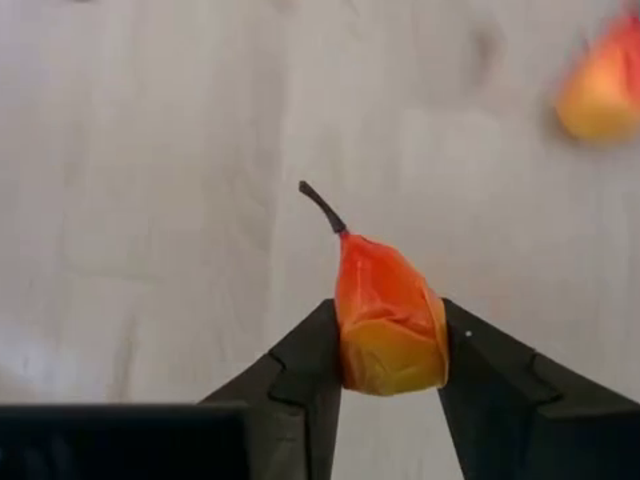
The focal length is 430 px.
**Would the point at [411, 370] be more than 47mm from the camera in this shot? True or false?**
True.

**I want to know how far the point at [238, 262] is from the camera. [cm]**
Roughly 17.9cm.

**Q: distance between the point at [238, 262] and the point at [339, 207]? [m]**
Roughly 0.048m.

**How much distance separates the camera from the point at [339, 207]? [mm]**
Roughly 166mm.

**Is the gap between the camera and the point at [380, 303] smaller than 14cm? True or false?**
True.

